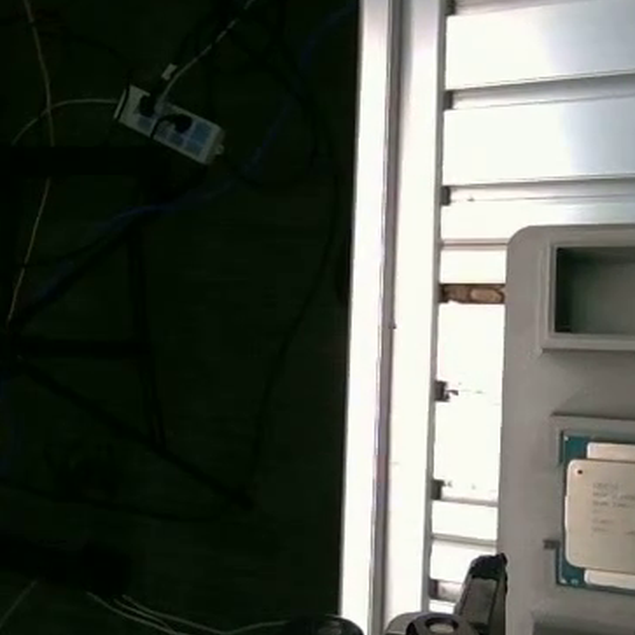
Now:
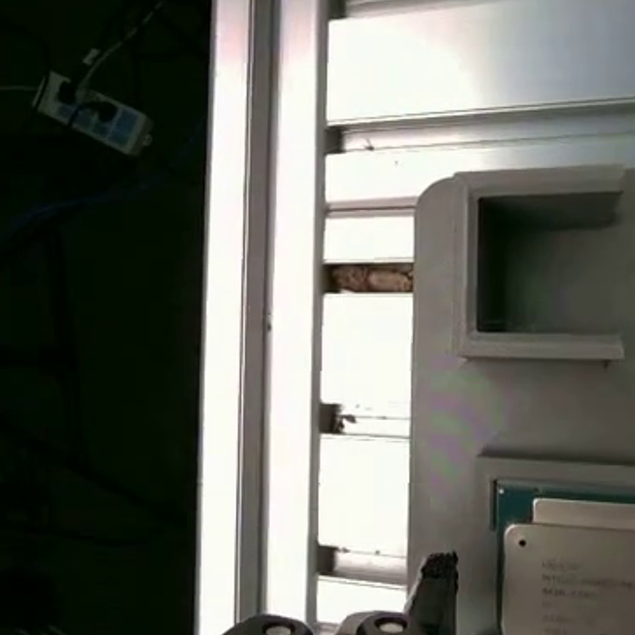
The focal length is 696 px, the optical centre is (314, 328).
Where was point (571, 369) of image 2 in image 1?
[615, 358]
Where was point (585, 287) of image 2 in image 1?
[625, 303]
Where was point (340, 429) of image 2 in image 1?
[447, 399]
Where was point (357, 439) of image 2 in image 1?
[461, 406]
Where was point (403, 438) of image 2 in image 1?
[496, 404]
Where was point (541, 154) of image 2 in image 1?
[594, 210]
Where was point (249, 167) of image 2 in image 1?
[385, 213]
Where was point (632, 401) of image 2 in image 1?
out of view
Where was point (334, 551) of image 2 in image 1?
[442, 485]
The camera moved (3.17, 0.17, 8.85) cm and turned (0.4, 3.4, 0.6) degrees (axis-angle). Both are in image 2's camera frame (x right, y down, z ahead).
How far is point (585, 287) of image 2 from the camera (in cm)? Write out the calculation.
Same point in image 1: (625, 303)
Lens distortion: small
Without the rotation = (625, 303) rotated by (-0.4, -3.4, -0.6) degrees = (576, 305)
Shift in y = 305 - 287 = 18 px
Pixels from centre = 305 - 328 = -23 px
Depth = (focal length * move down - pixels from centre * move ahead) / shift = (696 * 0.17 - (-23) * 8.85) / 18 = (118.32 - (-203.55)) / 18 = 321.87 / 18 = 17.9 cm
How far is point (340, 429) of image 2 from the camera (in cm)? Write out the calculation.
Same point in image 1: (447, 399)
Lens distortion: small
Without the rotation = (447, 399) rotated by (-0.4, -3.4, -0.6) degrees = (405, 402)
Shift in x = 405 - 340 = 65 px
Pixels from centre = 405 - 314 = 91 px
Depth = (focal length * move right - pixels from centre * move ahead) / shift = (696 * 3.17 - 91 * 8.85) / 65 = (2206.32 - 805.35) / 65 = 1400.97 / 65 = 21.6 cm
